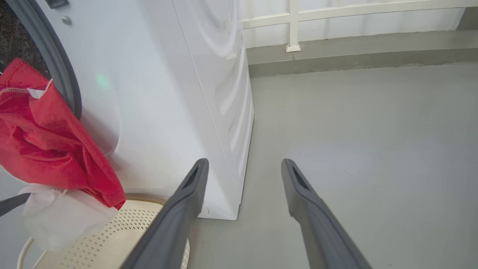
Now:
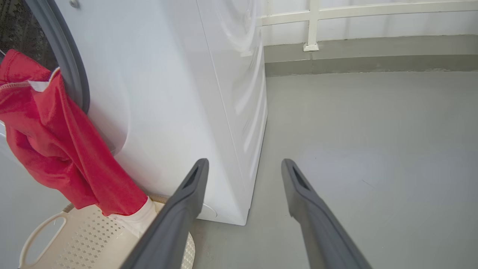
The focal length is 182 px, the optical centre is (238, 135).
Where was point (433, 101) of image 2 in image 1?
[408, 94]
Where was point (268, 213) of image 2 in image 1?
[258, 207]
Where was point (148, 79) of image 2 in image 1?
[136, 85]
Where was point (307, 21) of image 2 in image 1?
[288, 23]
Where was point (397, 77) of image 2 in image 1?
[375, 74]
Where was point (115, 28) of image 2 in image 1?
[104, 43]
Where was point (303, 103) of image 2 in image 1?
[288, 101]
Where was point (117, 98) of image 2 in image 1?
[108, 104]
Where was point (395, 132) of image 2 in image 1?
[373, 125]
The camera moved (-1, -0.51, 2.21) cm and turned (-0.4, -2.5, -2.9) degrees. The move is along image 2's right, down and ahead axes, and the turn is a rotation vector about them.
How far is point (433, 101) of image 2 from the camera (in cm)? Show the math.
Match in image 1: (408, 94)
Lens distortion: too large to triangulate
Depth: about 57.0 cm
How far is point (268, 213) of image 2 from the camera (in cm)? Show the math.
Match in image 1: (258, 207)
Lens distortion: small
Corrected for the turn = (258, 207) rotated by (0.4, 2.5, 2.9) degrees = (262, 207)
Shift in x = 262 - 268 = -6 px, too small to triangulate
Depth: about 41.0 cm
